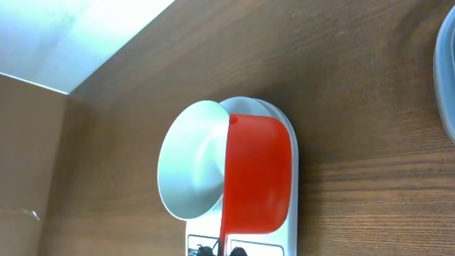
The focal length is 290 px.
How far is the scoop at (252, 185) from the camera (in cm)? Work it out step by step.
Actual size ≈ 2.4 cm
Opposite edges: (224, 183), (290, 188)
Size in pixels = √((290 − 224)² + (188 − 183)²) = 66 px
Depth = focal length × actual size / size in pixels = 290 × 2.4 / 66 = 10.5 cm
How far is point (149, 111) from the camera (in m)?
0.547
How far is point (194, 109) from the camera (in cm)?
30.2
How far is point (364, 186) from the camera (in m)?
0.246
